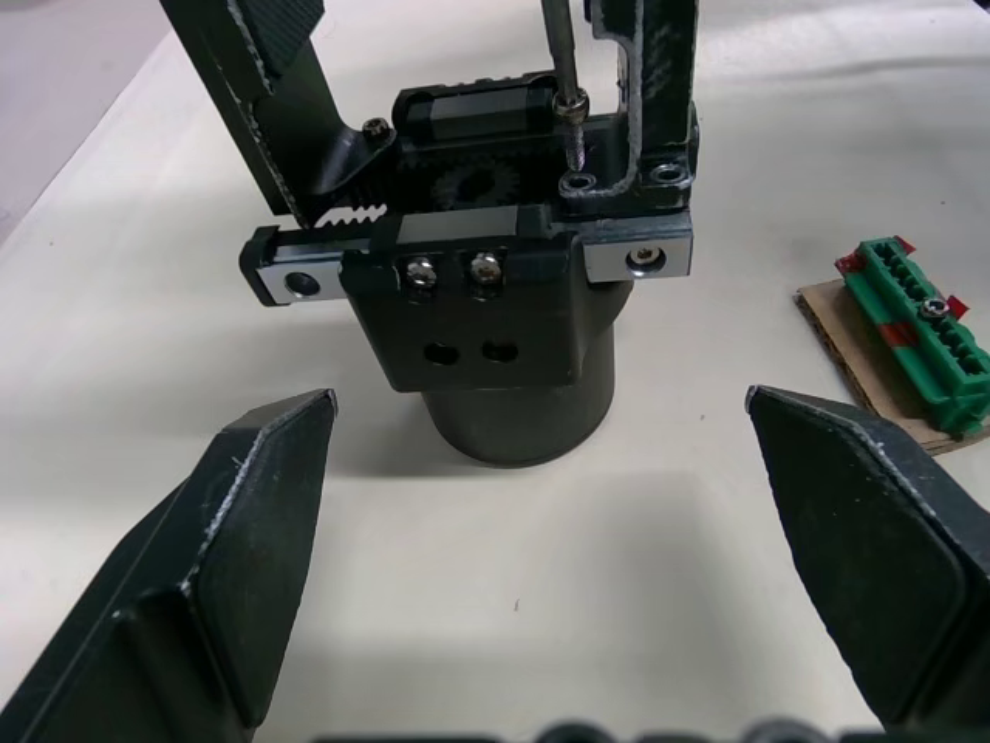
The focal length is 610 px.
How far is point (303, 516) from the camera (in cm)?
8.7
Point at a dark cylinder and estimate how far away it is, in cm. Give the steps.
Position in the image: (523, 426)
Edge pixels: (447, 440), (613, 381)
Size in the image = √((613 − 447)² + (440 − 381)²) = 176 px
Real size ≈ 3.9 cm
Depth = focal length × real size / size in the image = 610 × 3.9 / 176 = 13.5 cm
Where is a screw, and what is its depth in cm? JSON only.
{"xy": [421, 274], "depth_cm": 9.0}
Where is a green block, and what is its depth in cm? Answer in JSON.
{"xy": [939, 355], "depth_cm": 12.1}
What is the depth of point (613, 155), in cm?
9.5
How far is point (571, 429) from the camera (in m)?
0.130
